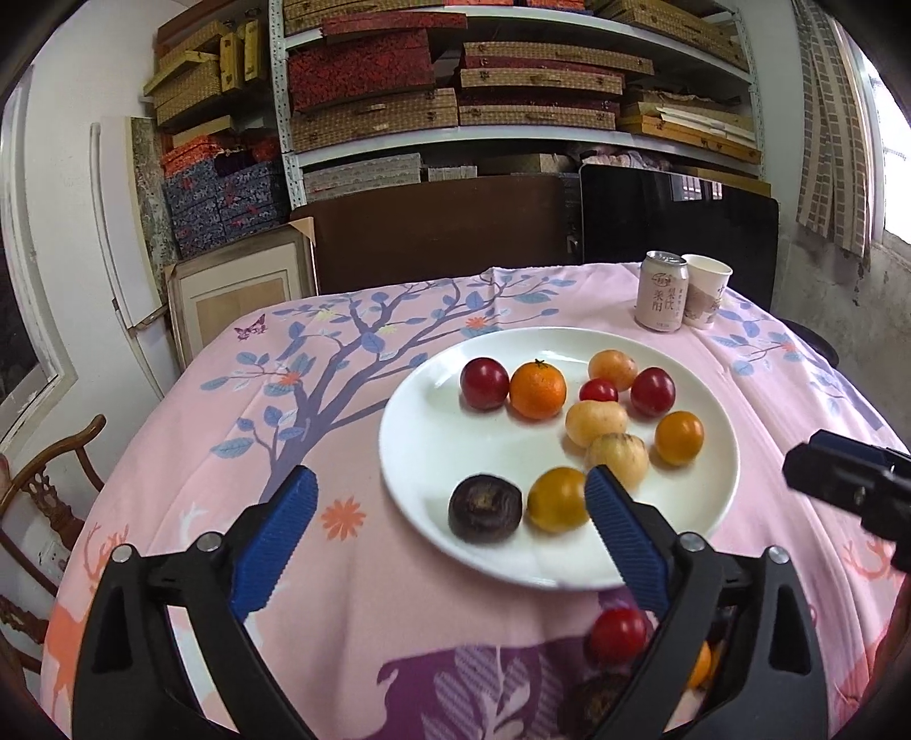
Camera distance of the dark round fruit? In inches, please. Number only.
7.0
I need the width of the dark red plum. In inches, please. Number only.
1.5
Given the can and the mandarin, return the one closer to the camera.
mandarin
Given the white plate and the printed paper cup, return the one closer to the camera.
white plate
